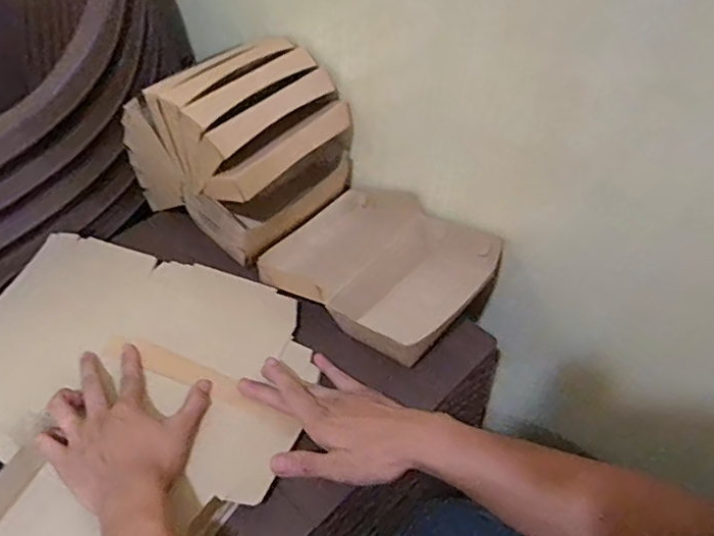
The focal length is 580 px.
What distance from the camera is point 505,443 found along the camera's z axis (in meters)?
0.483

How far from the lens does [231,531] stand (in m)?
0.491

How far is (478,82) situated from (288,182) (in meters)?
0.244

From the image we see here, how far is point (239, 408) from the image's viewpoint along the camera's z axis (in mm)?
557

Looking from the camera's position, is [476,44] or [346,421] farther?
[476,44]

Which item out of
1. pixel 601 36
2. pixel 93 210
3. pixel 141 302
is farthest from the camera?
pixel 93 210

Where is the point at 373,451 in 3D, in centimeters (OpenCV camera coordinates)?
(1.3, 15.5, 48.0)

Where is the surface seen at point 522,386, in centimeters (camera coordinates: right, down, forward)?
(21.9, 15.9, 77.5)

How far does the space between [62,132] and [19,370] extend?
0.291m

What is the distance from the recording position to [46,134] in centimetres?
68.5

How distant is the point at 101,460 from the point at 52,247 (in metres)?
0.321

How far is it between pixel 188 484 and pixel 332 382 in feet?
0.542

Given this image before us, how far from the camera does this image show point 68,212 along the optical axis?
714 mm

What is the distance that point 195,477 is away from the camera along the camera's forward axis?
1.687 feet

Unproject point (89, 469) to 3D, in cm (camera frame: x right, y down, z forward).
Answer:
(-23.3, 17.5, 48.7)

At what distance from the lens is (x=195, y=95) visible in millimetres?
598

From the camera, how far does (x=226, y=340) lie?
2.049 feet

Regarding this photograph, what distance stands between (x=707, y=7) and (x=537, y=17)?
5.25 inches

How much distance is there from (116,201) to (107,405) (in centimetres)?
31.5

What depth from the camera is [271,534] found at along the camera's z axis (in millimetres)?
497

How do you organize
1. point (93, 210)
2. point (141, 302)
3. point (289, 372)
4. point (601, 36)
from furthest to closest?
point (93, 210) > point (141, 302) > point (289, 372) > point (601, 36)

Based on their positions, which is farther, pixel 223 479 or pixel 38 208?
pixel 38 208

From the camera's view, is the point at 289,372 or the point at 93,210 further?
the point at 93,210
